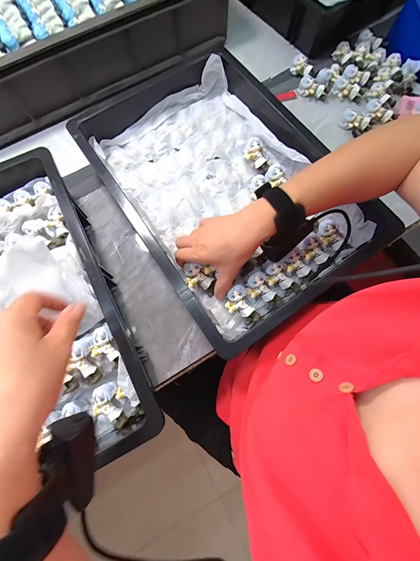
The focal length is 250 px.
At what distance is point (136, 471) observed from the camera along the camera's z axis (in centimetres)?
108.1

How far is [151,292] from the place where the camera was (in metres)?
0.408

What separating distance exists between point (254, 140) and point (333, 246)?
22.2 cm

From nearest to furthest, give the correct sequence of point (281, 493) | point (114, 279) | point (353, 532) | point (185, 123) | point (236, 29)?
point (353, 532) < point (281, 493) < point (114, 279) < point (185, 123) < point (236, 29)

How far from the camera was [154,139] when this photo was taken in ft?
1.506

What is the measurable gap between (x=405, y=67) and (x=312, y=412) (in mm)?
600

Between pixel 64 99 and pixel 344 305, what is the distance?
611mm

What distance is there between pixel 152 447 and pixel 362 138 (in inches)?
53.43

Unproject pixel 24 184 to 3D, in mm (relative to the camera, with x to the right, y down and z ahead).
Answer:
(-304, -158, 404)

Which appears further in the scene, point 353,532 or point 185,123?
point 185,123

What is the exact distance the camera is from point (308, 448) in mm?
188

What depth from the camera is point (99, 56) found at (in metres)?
0.464

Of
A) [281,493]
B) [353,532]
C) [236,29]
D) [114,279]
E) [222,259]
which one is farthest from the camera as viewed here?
[236,29]

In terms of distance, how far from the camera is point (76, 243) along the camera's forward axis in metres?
0.337

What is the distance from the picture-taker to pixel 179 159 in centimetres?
45.0

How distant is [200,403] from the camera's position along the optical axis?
0.547m

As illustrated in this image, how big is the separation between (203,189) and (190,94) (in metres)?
0.187

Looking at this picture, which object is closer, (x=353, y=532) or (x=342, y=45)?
(x=353, y=532)

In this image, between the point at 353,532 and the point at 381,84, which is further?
the point at 381,84

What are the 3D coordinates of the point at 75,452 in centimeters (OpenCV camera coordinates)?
(-10.6, 13.6, 19.5)

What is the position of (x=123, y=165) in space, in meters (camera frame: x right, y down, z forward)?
(-0.156, -0.207, 0.444)

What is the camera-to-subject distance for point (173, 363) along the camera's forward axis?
1.252 ft

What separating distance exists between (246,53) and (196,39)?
11.7 cm
